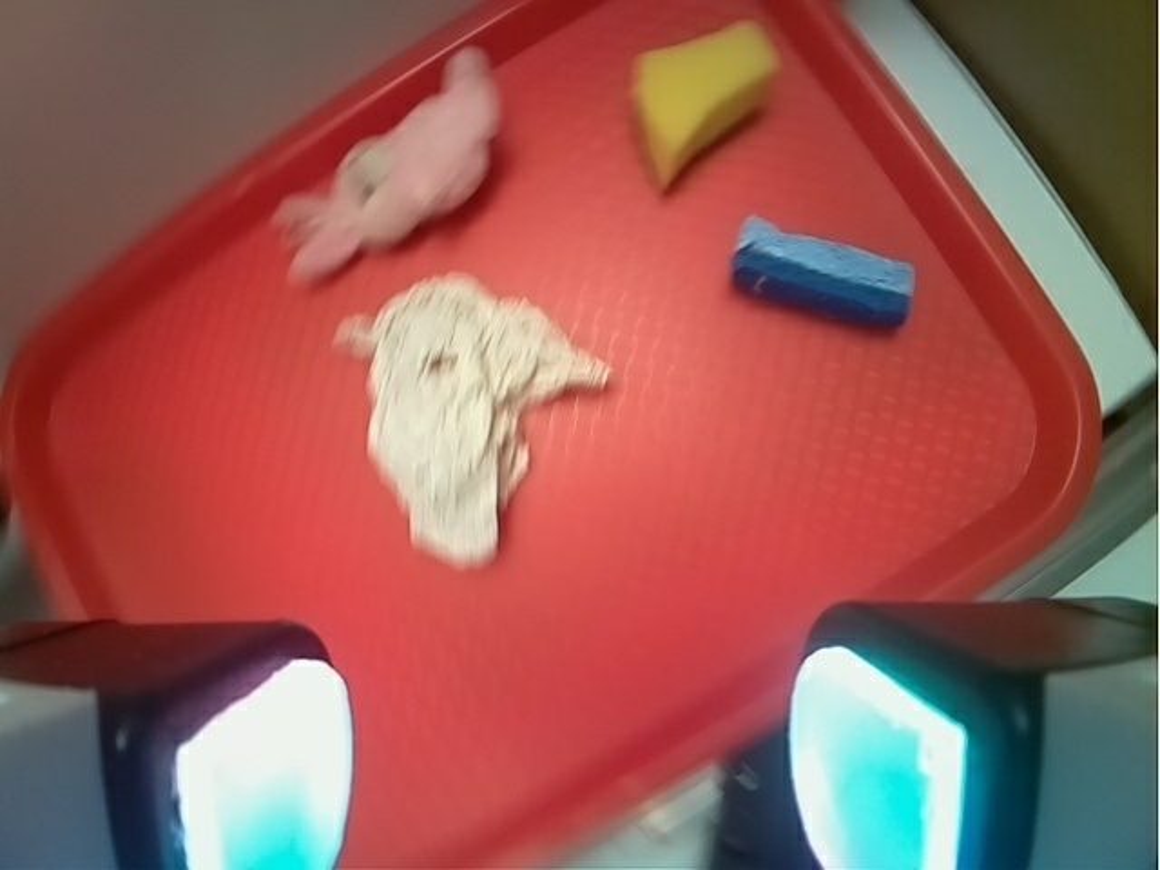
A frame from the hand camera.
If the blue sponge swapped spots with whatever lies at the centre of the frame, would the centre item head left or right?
Right.
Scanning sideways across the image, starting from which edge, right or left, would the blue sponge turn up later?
Left.
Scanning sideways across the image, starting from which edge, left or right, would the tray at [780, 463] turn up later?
Left.
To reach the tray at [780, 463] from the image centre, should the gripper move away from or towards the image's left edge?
Away from.
